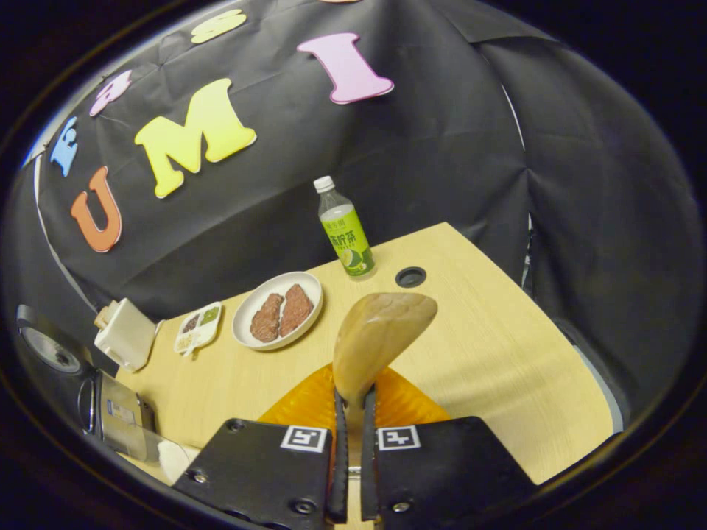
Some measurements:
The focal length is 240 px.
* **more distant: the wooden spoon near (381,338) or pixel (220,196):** Pixel (220,196).
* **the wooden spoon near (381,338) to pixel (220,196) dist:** 64.2 cm.
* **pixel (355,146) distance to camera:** 53.7 cm.
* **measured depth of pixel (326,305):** 42.1 cm.
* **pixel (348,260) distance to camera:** 42.3 cm.
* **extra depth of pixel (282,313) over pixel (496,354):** 19.1 cm.
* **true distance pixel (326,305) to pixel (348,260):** 9.9 cm.
